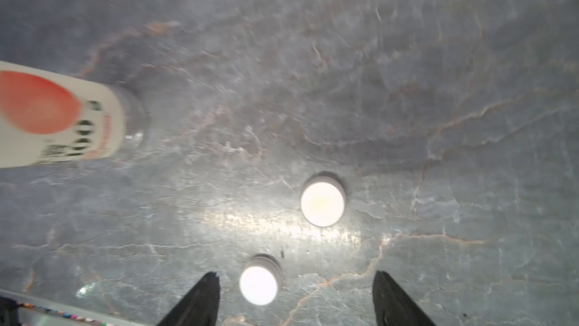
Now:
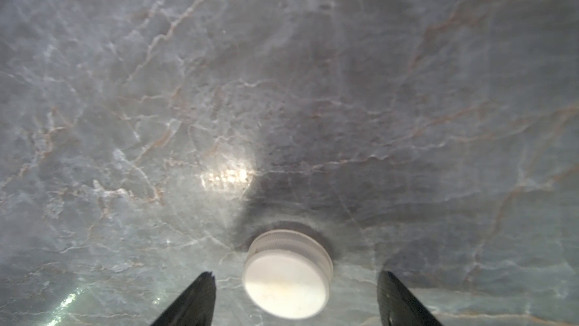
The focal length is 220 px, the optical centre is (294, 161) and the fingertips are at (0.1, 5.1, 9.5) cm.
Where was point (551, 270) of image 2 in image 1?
[449, 204]
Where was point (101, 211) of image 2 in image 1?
[222, 160]
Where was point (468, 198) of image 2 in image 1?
[409, 162]
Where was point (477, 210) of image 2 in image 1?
[414, 168]
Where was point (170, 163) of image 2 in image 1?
[275, 135]
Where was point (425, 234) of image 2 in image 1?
[392, 181]
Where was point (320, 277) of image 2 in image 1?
[342, 197]
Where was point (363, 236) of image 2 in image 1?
[363, 181]
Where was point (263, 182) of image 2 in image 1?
[319, 149]
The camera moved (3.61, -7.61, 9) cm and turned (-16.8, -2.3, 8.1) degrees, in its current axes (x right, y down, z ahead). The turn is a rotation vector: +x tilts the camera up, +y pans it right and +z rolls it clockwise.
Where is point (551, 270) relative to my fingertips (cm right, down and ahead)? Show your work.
In image 1: (449, 204)
Lens distortion: small
Without the rotation = (449, 204) rotated by (16.8, 2.3, -8.1) degrees = (463, 116)
Shift in y = 116 - 270 = -154 px
Pixels from centre = 116 - 161 = -45 px
Depth = (focal length · move down - pixels from centre · move ahead) / shift = (220 · (-7.61) - (-45) · 9) / (-154) = (-1674.2 - (-405)) / (-154) = -1269.2 / (-154) = 8.2 cm
Right of the camera ≈ 9.6 cm
Down from the camera ≈ 3.8 cm
Offset = (right, down, depth) - fingertips = (9.6, 3.8, 8.2) - (0.1, 5.1, 9.5) = (9.5, -1.3, -1.3) cm
Would the fingertips close on that exact spot? no
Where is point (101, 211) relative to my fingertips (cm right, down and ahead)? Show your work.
In image 1: (222, 160)
Lens distortion: small
Without the rotation = (222, 160) rotated by (16.8, 2.3, -8.1) degrees = (225, 104)
Shift in x = 225 - 101 = 124 px
Pixels from centre = 225 - 294 = -69 px
Depth = (focal length · move right - pixels from centre · move ahead) / shift = (220 · 3.61 - (-69) · 9) / 124 = (794.2 - (-621)) / 124 = 1415.2 / 124 = 11.4 cm
Right of the camera ≈ -10.0 cm
Down from the camera ≈ 2.4 cm
Offset = (right, down, depth) - fingertips = (-10.0, 2.4, 11.4) - (0.1, 5.1, 9.5) = (-10.1, -2.7, 1.9) cm
Would the fingertips close on that exact spot? no
